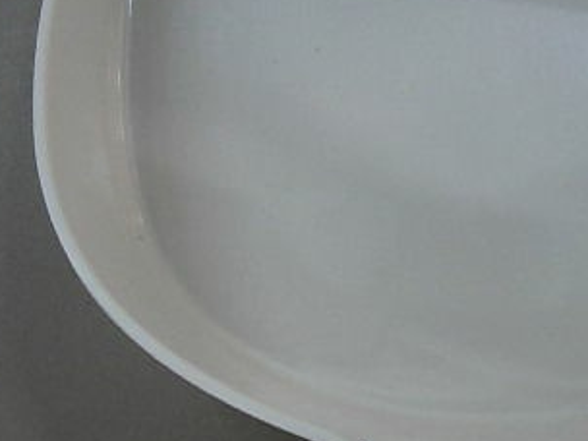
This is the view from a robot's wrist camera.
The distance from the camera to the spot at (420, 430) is 229 millimeters.
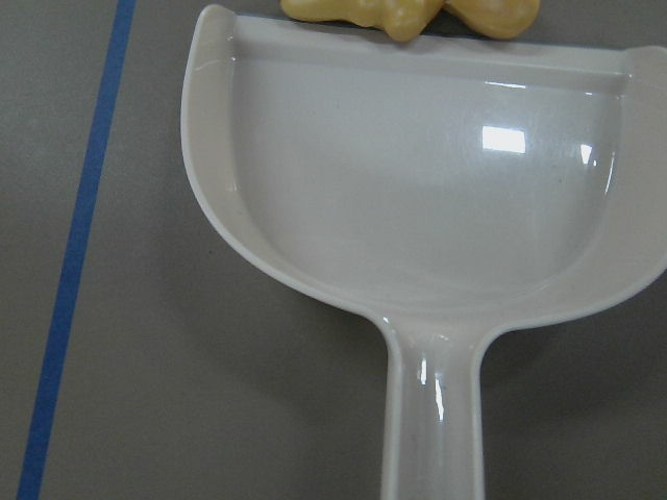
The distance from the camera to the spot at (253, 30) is 262 millimeters.
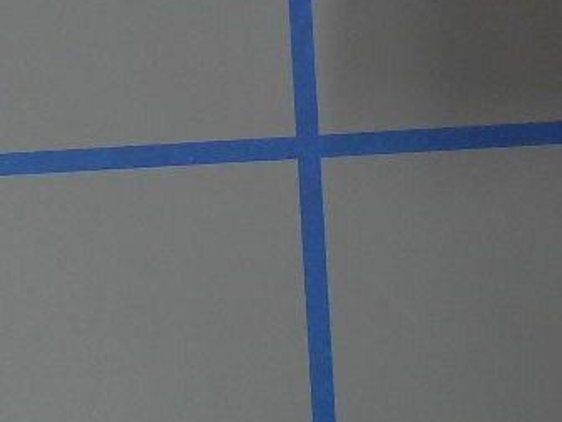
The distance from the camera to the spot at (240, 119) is 337 millimeters.
